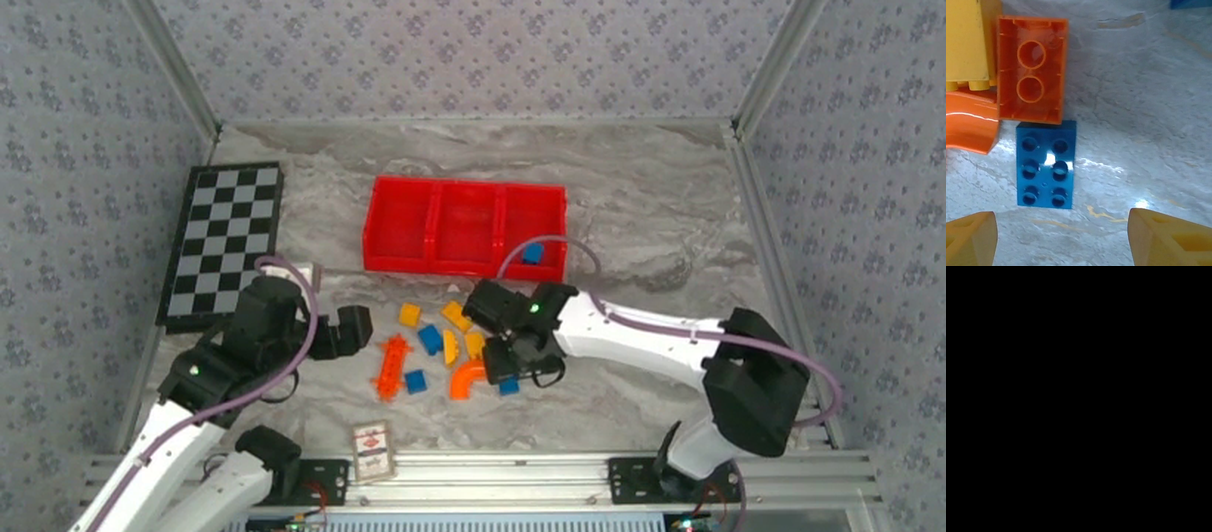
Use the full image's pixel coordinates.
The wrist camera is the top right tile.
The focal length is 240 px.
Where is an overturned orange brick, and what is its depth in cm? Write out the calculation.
Position in the image: (1032, 70)
Edge pixels: (1028, 121), (1034, 17)
Size in the image = √((1034 − 1028)² + (121 − 17)²) = 104 px
Real size ≈ 4.7 cm
Distance = focal length × real size / size in the image = 240 × 4.7 / 104 = 10.8 cm
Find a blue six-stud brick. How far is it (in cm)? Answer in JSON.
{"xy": [1046, 164], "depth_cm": 12.7}
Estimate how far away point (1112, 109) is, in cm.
13.6
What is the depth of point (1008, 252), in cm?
17.2
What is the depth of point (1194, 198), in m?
0.150
